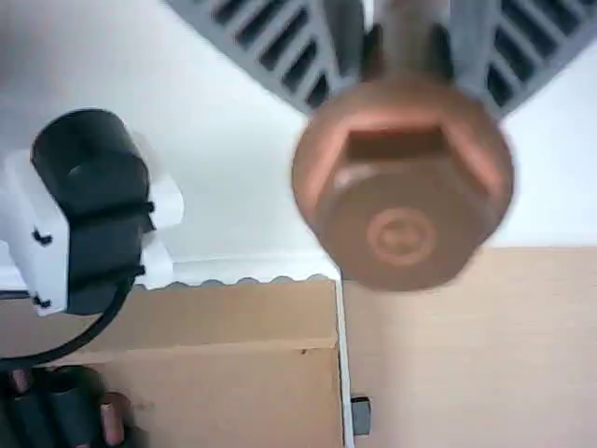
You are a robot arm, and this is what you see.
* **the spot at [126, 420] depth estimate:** 28.1 cm
